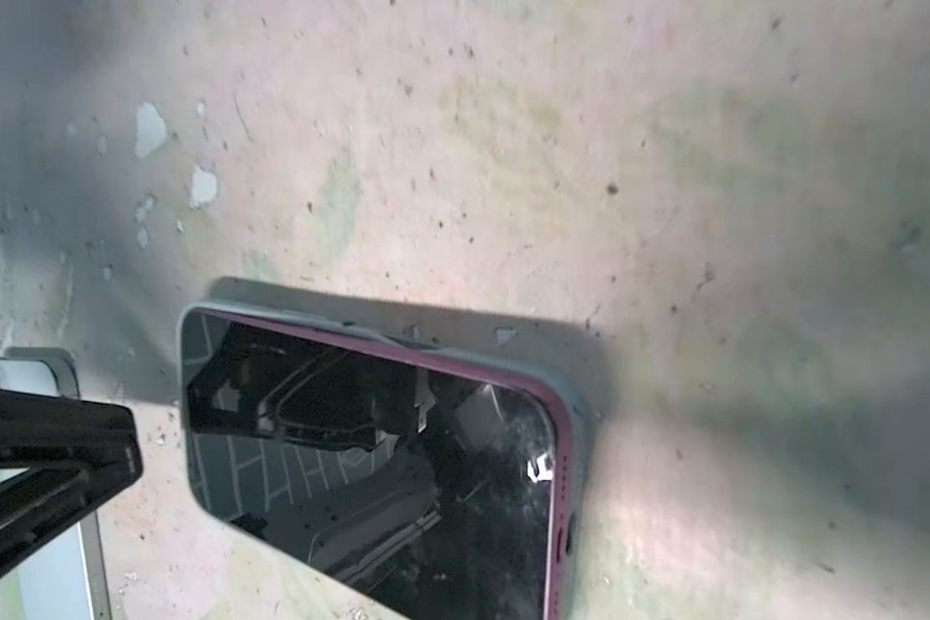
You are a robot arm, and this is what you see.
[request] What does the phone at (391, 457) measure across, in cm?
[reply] 7.3
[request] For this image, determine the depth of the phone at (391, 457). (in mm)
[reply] 153
